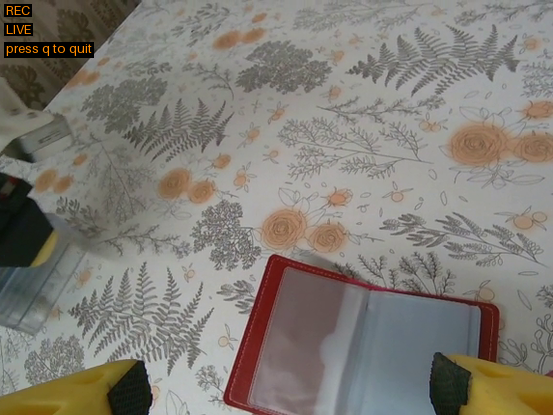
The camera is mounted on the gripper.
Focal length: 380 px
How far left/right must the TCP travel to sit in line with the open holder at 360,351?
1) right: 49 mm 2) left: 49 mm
1
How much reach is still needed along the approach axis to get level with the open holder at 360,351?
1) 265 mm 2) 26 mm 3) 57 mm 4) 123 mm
4
